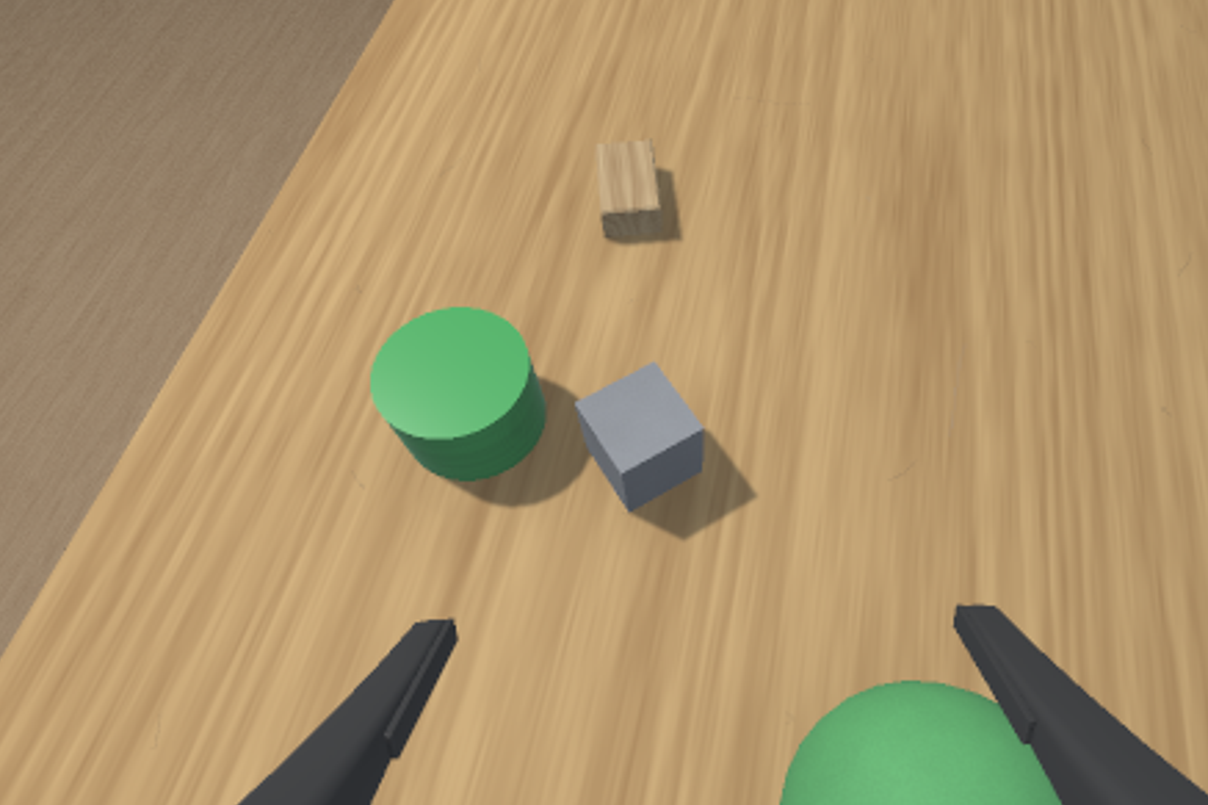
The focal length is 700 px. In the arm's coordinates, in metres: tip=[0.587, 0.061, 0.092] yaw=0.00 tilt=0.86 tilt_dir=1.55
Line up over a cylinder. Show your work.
Cylinder: at (460, 394)
Where the gripper would land if lowered straight down: (698, 692)
Offset right in the image ≈ -0.071 m
Offset up in the image ≈ 0.086 m
Image right, in the arm's axes = (cos(yaw), sin(yaw)) = (cos(0.00), sin(0.00)) = (1.000, 0.000)
Image up, in the arm's axes = (-sin(yaw), cos(yaw)) = (0.000, 1.000)
Move = offset right * image right + offset up * image up = -0.071 * (1.000, 0.000) + 0.086 * (0.000, 1.000) = (-0.071, 0.086) m
Target = tip + move = (0.587, 0.061) + (-0.071, 0.086) = (0.516, 0.147) m
Length of the move = sqrt((-0.071)^2 + 0.086^2) = 0.112 m
Lined up to begin with (within 0.02 m)? 0.112 >= 0.02, so no
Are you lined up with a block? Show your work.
Block: at (642, 435)
Where the gripper would land if lowered straight down: (698, 692)
Offset right in the image ≈ -0.015 m
Offset up in the image ≈ 0.070 m
Image right, in the arm's axes = (cos(yaw), sin(yaw)) = (cos(0.00), sin(0.00)) = (1.000, 0.000)
Image up, in the arm's axes = (-sin(yaw), cos(yaw)) = (0.000, 1.000)
Move = offset right * image right + offset up * image up = -0.015 * (1.000, 0.000) + 0.070 * (0.000, 1.000) = (-0.015, 0.070) m
Target = tip + move = (0.587, 0.061) + (-0.015, 0.070) = (0.572, 0.131) m
Length of the move = sqrt((-0.015)^2 + 0.070^2) = 0.072 m
Lined up (within 0.02 m)? 0.072 >= 0.02, so no
